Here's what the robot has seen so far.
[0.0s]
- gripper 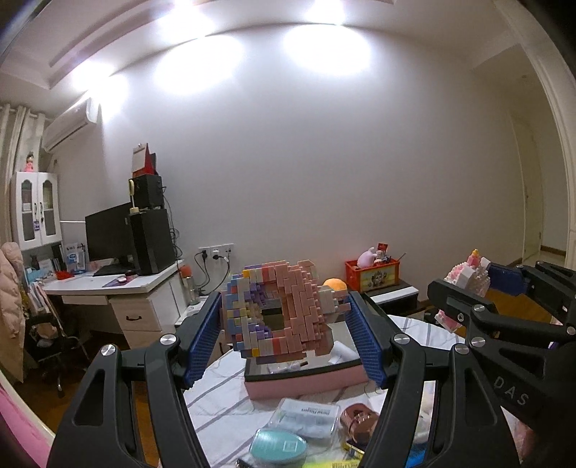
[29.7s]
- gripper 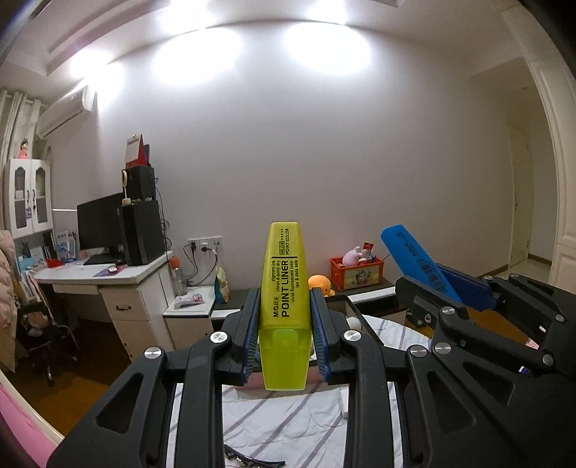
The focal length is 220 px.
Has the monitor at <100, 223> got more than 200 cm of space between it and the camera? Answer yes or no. no
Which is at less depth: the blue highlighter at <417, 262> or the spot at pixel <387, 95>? It looks like the blue highlighter at <417, 262> is nearer.
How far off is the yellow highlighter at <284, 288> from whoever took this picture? It's 11 cm away.
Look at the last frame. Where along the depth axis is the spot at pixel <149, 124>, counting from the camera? It's roughly 126 cm from the lens.
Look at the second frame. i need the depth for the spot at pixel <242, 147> Roughly 136 cm.
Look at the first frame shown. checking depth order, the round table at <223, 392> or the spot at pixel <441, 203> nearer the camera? Should be the round table at <223, 392>.
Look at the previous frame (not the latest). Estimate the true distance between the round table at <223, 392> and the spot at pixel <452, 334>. I get 46 cm.
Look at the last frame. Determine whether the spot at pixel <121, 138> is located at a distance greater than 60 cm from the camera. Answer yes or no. yes
